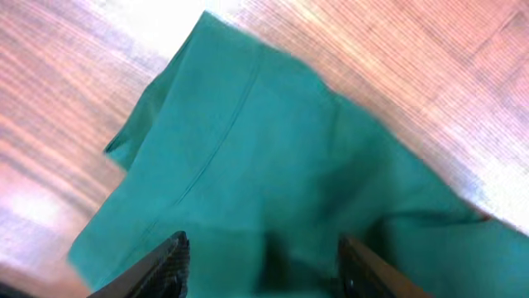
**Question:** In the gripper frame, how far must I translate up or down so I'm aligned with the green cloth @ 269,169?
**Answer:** 0.038 meters down.

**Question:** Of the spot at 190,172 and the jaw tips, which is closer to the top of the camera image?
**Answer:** The spot at 190,172.

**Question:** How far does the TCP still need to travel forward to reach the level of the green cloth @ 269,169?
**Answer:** 0.118 meters.

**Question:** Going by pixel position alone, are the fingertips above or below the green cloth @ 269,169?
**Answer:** Below.

